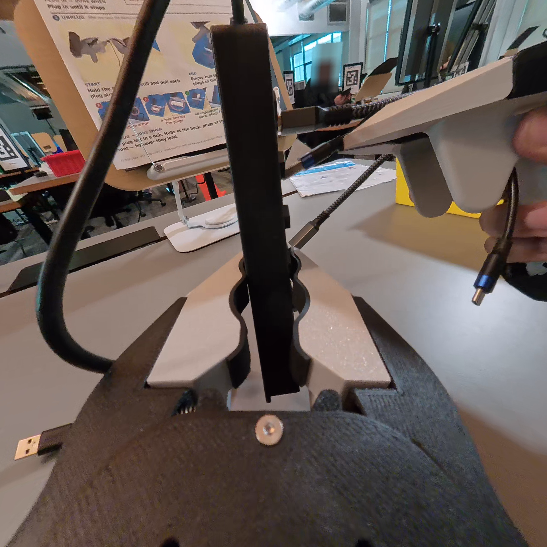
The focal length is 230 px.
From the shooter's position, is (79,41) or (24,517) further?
(79,41)

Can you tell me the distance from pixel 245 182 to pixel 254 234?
0.069 ft

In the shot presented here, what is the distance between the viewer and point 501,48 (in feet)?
14.111

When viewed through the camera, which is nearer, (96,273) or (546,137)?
(546,137)

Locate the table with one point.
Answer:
[414, 340]

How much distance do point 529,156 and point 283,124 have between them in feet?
0.369

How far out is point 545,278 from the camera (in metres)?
0.132

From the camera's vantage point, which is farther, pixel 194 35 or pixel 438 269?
pixel 194 35

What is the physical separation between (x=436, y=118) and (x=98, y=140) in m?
0.128

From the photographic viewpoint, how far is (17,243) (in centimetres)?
290.1

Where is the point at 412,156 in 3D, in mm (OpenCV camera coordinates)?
(81, -68, 133)

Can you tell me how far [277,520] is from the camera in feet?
0.127

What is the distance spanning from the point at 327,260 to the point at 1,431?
0.360 metres

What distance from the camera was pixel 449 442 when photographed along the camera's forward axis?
0.170 feet

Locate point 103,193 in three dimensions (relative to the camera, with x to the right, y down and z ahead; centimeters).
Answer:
(-133.1, -62.7, 179.4)

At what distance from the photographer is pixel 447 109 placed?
0.098 metres

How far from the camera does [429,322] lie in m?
0.214

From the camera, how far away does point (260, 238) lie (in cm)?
10.0
